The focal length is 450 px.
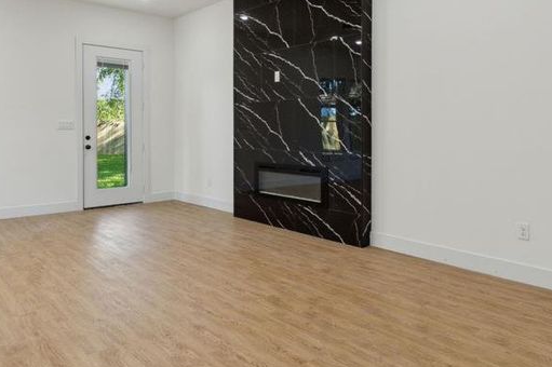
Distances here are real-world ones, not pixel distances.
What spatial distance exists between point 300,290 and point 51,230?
132 inches

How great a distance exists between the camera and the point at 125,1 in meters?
6.18

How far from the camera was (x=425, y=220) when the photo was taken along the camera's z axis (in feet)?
13.1

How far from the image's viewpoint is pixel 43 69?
236 inches

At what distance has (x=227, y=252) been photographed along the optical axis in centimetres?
432

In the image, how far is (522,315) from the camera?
2823mm

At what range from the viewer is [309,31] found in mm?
4705

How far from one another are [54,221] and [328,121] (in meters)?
3.64

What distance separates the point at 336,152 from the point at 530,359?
8.69 ft

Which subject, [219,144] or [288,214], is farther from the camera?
[219,144]

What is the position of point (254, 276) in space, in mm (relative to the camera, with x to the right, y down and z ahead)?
(-167, 711, 3603)

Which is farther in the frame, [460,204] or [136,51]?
[136,51]

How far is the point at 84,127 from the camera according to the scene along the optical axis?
6451 mm

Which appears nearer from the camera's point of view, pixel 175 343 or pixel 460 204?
pixel 175 343

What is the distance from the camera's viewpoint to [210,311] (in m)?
2.95

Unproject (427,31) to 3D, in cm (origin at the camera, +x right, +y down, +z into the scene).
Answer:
(133, -134, 379)

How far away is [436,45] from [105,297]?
3.26m

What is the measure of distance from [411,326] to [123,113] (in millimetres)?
5552

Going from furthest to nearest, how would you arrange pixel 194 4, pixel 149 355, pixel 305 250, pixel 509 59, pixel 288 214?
pixel 194 4 → pixel 288 214 → pixel 305 250 → pixel 509 59 → pixel 149 355

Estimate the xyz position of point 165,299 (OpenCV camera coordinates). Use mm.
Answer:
(-740, 766, 3146)

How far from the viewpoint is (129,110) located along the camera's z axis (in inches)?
272

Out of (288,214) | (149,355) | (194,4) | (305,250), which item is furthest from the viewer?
(194,4)

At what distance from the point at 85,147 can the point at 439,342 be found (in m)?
5.54
